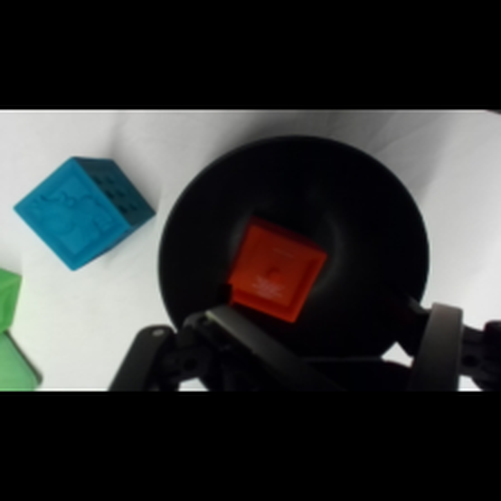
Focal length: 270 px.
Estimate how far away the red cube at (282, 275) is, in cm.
19.7
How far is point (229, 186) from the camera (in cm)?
19.5
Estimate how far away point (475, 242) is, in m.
0.236
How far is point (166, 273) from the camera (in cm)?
18.0
